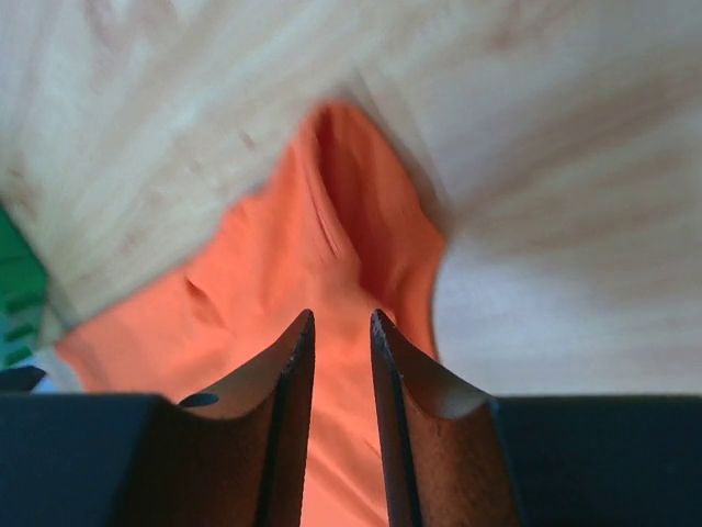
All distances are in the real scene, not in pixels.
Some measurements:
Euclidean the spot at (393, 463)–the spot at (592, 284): 0.091 m.
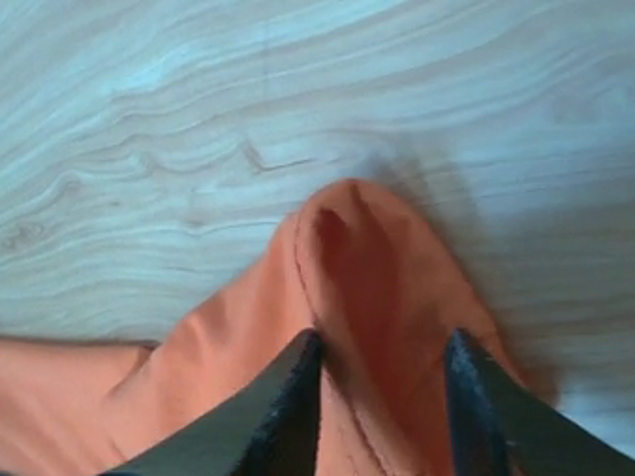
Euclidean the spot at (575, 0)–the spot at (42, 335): 0.299 m.
